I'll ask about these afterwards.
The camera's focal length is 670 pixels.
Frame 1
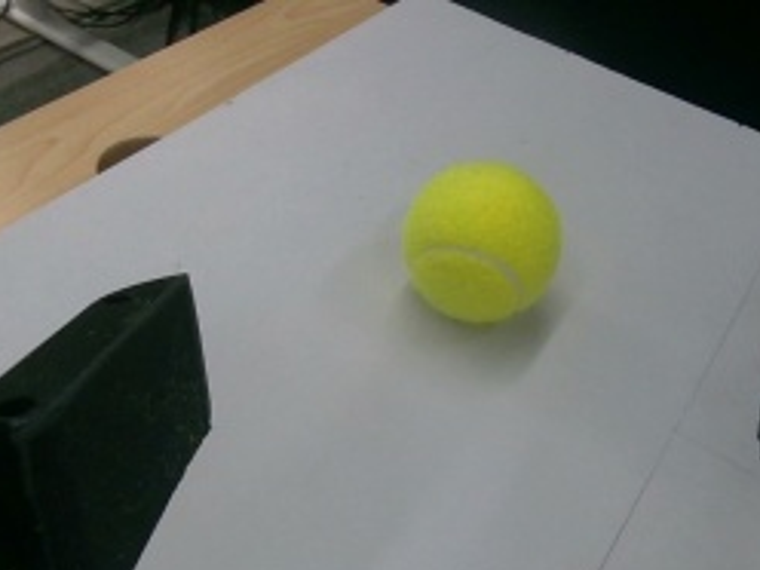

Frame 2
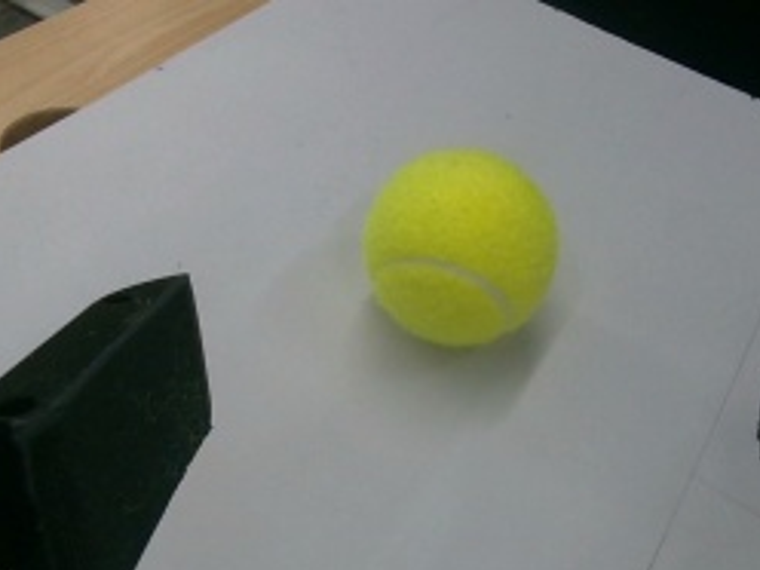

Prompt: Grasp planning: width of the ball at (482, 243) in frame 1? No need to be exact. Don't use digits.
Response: Six centimetres

